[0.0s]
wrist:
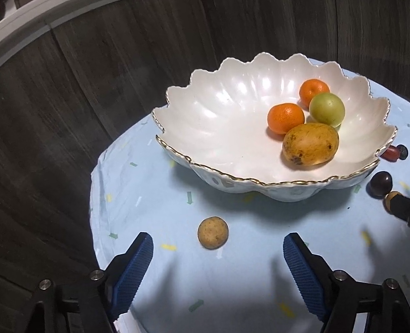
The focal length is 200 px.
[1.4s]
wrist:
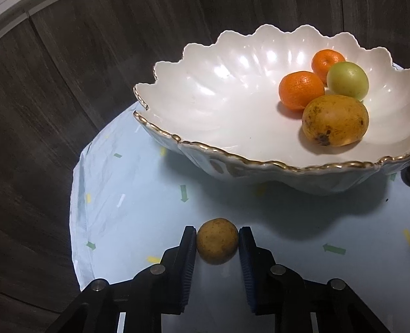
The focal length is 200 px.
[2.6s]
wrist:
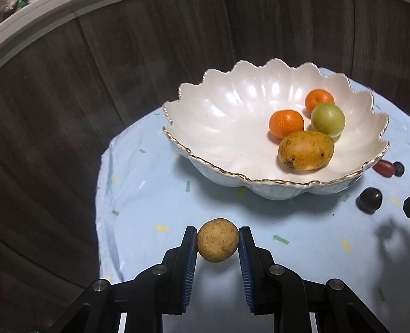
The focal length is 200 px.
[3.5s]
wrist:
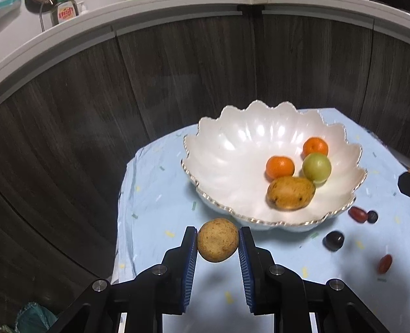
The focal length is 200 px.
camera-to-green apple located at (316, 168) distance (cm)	26.1
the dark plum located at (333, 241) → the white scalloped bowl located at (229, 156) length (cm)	22.7
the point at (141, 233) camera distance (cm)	26.9
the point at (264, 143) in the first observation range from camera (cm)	23.4
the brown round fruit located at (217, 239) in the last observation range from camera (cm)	10.8
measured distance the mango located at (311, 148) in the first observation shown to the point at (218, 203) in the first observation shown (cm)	10.7
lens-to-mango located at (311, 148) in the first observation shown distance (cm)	17.1
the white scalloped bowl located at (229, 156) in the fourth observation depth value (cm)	36.1
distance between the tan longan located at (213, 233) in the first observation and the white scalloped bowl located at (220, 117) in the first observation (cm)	18.3
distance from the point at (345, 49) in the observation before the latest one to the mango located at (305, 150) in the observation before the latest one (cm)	41.8
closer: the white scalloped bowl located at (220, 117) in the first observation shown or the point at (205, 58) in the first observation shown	white scalloped bowl located at (220, 117) in the first observation shown
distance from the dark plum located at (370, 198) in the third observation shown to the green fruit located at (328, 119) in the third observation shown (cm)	10.8
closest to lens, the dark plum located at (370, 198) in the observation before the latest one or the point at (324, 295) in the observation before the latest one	point at (324, 295) in the observation before the latest one
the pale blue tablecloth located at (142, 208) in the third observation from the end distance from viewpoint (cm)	16.1
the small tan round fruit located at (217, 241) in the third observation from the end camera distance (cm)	10.8
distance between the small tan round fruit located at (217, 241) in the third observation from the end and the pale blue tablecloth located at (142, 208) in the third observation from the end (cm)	8.1
